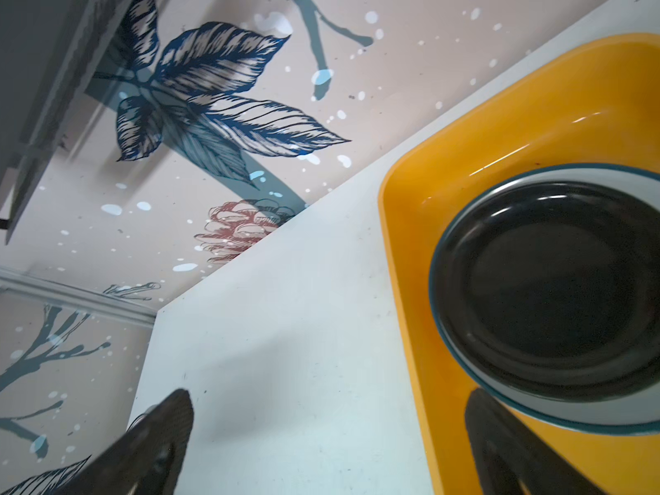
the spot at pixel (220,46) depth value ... 344 mm
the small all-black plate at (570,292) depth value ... 197 mm
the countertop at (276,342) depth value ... 445 mm
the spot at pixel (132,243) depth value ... 609 mm
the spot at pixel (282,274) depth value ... 504 mm
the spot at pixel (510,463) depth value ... 73 mm
